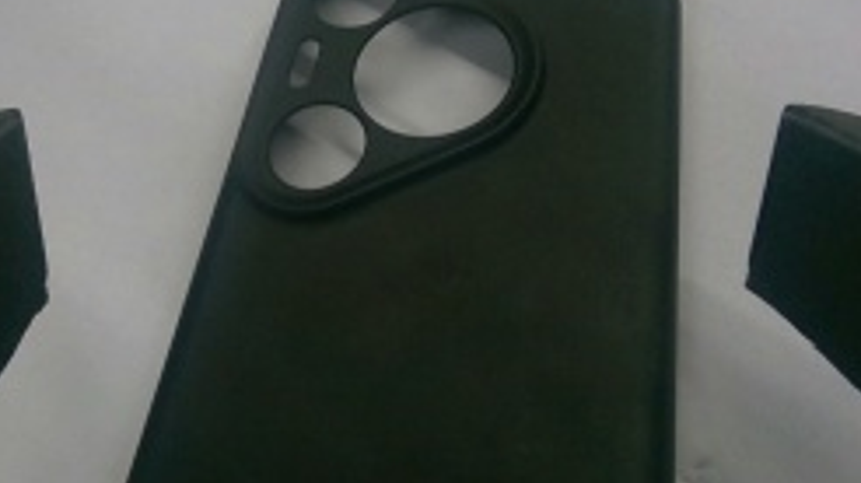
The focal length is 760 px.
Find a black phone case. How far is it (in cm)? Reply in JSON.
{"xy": [411, 414], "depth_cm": 10.6}
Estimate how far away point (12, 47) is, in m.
0.181
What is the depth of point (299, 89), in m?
0.138
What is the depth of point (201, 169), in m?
0.148
